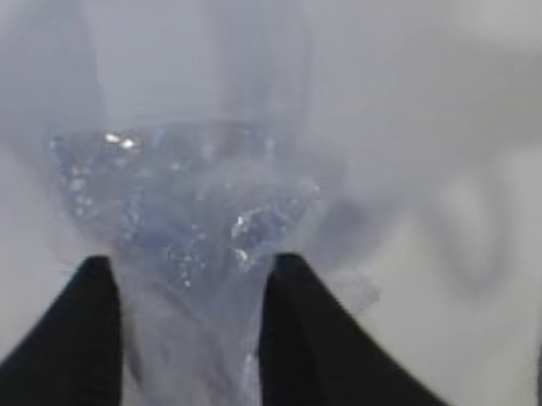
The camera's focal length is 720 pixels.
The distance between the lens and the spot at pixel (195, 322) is fourteen centimetres.
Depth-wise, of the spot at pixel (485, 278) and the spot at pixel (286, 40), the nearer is the spot at pixel (286, 40).
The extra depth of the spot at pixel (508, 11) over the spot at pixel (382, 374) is seven centimetres.
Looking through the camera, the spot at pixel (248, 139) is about fourteen centimetres away.
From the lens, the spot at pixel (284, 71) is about fourteen centimetres away.
